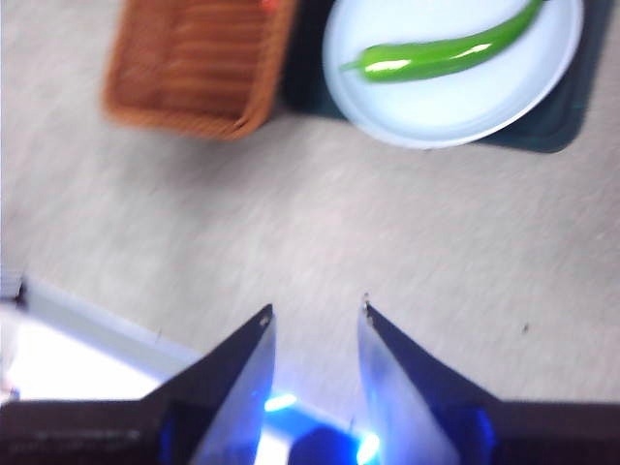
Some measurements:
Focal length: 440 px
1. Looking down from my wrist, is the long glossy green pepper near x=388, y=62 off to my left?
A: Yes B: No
B: No
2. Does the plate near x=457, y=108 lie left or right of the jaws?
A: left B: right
B: right
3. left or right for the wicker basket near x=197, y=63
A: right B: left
B: left
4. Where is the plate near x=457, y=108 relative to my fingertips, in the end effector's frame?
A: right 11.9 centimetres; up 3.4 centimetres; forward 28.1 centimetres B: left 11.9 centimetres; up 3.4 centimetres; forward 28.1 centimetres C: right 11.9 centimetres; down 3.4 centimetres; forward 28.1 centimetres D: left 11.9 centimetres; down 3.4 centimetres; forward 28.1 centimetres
A: right 11.9 centimetres; up 3.4 centimetres; forward 28.1 centimetres
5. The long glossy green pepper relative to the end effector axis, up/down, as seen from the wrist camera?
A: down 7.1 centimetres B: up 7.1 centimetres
B: up 7.1 centimetres
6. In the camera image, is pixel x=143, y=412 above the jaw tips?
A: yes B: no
B: no
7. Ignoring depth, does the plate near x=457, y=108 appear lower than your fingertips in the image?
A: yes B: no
B: no
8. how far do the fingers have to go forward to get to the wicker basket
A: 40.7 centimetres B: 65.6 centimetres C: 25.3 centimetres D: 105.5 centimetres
A: 40.7 centimetres
